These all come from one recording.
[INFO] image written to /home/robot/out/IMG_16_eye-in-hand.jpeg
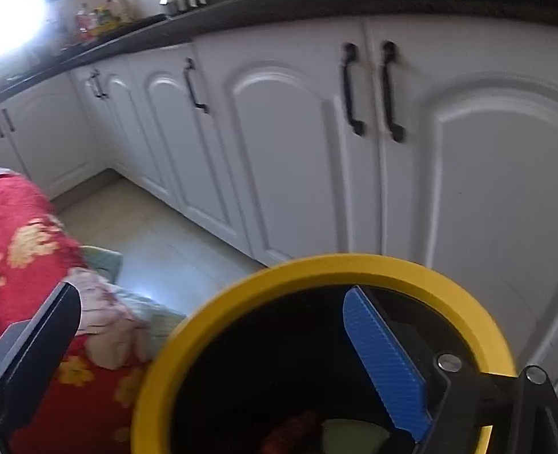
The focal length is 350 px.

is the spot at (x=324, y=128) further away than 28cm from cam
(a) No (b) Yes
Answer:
(b) Yes
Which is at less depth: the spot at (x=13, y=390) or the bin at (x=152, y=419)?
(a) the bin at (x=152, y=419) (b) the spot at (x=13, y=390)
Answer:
(b) the spot at (x=13, y=390)
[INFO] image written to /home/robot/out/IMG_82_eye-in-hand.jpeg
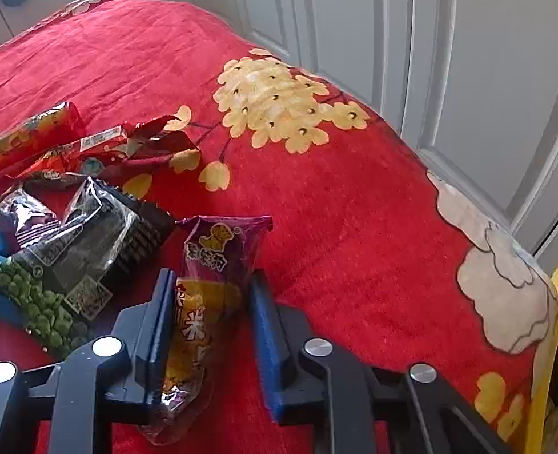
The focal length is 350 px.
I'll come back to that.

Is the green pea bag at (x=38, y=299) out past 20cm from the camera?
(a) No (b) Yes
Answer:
(a) No
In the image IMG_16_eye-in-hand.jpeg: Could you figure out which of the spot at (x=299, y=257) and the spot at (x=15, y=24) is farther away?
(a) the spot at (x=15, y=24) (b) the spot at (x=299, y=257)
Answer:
(a) the spot at (x=15, y=24)
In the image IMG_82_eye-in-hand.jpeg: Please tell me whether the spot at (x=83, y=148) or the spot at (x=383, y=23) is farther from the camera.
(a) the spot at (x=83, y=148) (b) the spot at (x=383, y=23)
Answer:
(b) the spot at (x=383, y=23)
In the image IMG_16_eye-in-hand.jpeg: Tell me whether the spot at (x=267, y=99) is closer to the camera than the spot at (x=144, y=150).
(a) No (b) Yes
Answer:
(b) Yes
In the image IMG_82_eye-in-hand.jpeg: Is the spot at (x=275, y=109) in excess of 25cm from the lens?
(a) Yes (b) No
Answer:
(b) No
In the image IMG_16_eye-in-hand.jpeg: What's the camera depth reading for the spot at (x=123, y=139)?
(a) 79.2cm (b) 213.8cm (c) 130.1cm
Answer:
(c) 130.1cm
